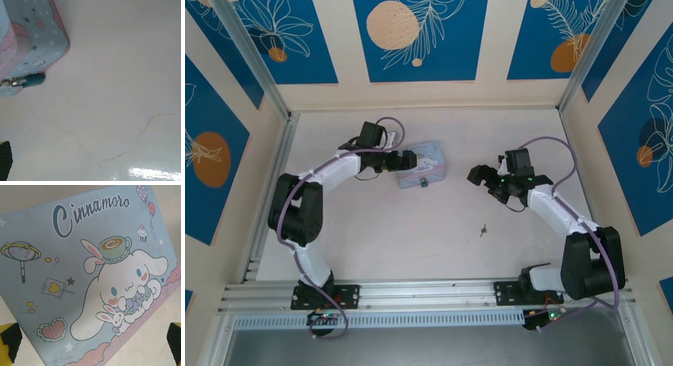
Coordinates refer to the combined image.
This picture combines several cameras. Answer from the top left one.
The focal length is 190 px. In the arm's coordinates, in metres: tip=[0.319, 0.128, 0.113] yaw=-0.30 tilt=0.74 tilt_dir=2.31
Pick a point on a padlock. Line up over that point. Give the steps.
Padlock: at (32, 80)
Where the gripper would land: (166, 110)
Error right in the image ≈ -0.178 m
Error up in the image ≈ 0.017 m
Image right, in the arm's axes = (cos(yaw), sin(yaw)) = (cos(-0.30), sin(-0.30)) = (0.955, -0.296)
Image up, in the arm's axes = (-sin(yaw), cos(yaw)) = (0.296, 0.955)
Move = error right × image right + error up × image up = -0.178 × (0.955, -0.296) + 0.017 × (0.296, 0.955) = (-0.165, 0.069) m
Goal = tip + move = (0.319, 0.128) + (-0.165, 0.069) = (0.154, 0.197) m
Length of the move = √((-0.165)² + 0.069²) = 0.179 m
Lined up before the move (within 0.02 m)? 0.179 ≥ 0.02, so no
